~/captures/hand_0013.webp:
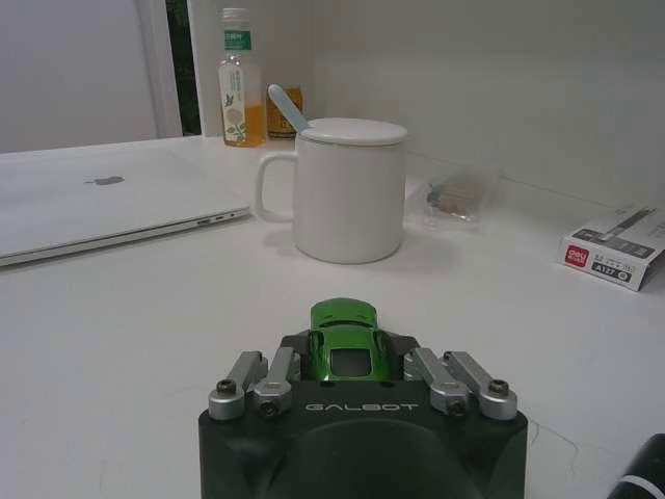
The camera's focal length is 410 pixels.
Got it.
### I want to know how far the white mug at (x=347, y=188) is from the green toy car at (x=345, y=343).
13.0 cm

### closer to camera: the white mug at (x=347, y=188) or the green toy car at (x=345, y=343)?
the green toy car

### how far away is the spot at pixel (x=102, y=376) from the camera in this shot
20.2 cm

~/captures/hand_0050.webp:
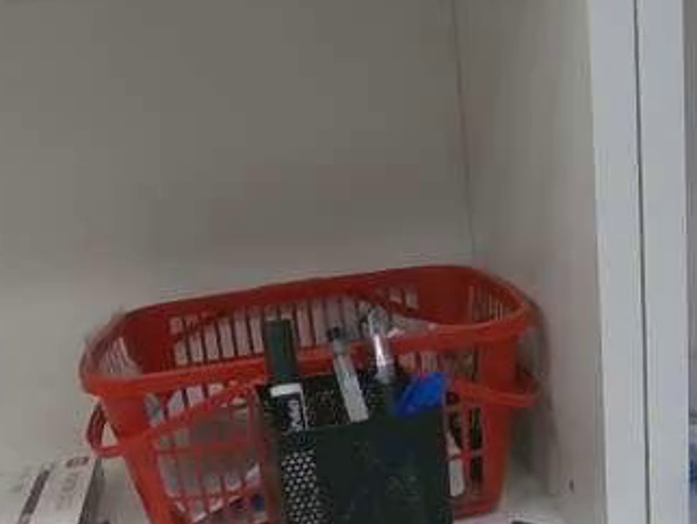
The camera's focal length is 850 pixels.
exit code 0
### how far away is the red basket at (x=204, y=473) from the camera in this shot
43.8 cm

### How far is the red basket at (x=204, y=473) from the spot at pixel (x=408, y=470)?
13.5 cm

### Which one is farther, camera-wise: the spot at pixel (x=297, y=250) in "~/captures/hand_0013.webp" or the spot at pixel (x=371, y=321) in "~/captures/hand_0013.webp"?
the spot at pixel (x=297, y=250) in "~/captures/hand_0013.webp"

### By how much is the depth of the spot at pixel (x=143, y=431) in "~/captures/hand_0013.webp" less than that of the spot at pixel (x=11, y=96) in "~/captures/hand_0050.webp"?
38.7 cm

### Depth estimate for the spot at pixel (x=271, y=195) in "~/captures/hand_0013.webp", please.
45.9 cm

